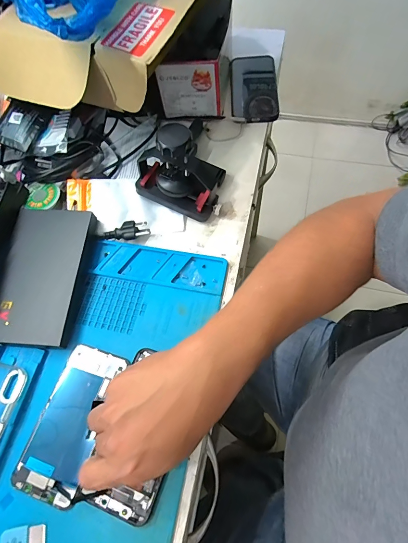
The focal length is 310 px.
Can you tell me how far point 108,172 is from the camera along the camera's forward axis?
1.551 feet

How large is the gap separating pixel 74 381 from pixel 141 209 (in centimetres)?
23.6

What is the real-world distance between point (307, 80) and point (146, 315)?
150.4 centimetres

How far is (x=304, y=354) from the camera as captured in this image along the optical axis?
19.76 inches

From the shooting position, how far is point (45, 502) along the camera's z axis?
29.5 cm

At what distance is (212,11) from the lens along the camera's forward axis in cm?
49.1

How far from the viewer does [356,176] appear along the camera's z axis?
1.35 meters

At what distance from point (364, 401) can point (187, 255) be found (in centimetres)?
24.7

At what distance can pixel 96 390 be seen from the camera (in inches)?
13.16

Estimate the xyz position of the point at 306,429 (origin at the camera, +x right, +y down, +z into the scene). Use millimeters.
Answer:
(113, 175, 338)

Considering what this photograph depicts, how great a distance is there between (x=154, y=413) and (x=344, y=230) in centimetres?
23.1

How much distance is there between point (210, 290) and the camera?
376mm

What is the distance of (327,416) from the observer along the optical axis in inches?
12.23

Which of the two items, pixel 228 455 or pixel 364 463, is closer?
pixel 364 463

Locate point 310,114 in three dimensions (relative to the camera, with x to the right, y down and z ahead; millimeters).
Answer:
(519, -768, 1497)

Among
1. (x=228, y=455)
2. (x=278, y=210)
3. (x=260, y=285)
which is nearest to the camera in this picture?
(x=260, y=285)

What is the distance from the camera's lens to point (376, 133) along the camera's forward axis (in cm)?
141.2

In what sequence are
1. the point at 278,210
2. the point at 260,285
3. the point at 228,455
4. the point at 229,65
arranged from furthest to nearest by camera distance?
1. the point at 278,210
2. the point at 228,455
3. the point at 229,65
4. the point at 260,285

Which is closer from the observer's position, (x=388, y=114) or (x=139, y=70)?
(x=139, y=70)

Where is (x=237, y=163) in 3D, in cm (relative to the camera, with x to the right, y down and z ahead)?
(5.2, -16.4, 46.7)

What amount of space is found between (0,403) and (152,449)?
0.674 ft

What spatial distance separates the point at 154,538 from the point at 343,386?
22.7cm
